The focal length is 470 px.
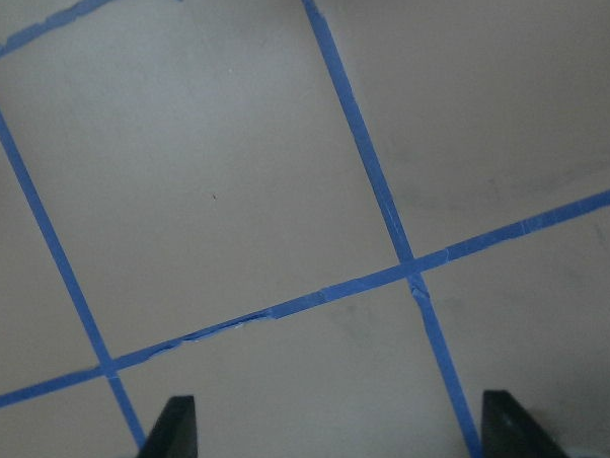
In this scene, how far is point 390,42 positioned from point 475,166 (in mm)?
97

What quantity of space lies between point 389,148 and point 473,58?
2.97 inches

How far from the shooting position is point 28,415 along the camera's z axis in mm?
377

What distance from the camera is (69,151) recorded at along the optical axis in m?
0.34

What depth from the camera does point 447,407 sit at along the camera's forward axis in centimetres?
33.3

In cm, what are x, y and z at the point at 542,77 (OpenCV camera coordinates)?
(14.8, -9.5, 29.1)

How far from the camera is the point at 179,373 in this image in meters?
0.35

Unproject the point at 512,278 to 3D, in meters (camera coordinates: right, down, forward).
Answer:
(0.139, 0.033, 0.313)

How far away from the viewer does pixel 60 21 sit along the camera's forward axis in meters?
0.32

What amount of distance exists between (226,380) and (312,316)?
0.08m

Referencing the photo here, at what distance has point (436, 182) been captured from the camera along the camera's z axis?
310 millimetres

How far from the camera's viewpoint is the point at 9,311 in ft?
1.20

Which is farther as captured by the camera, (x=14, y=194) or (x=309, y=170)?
(x=14, y=194)

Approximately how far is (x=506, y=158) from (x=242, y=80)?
0.18 metres

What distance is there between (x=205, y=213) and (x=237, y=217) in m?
0.02

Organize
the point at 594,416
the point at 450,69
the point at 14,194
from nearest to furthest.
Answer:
the point at 450,69 → the point at 594,416 → the point at 14,194

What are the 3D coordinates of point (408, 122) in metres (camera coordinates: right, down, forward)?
(0.068, -0.070, 0.306)

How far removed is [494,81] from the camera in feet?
0.97

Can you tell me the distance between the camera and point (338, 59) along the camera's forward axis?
1.001ft

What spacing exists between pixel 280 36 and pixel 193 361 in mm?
240

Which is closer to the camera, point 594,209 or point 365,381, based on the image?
point 594,209

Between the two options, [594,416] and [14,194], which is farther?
[14,194]

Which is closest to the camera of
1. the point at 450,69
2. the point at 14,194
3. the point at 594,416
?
the point at 450,69
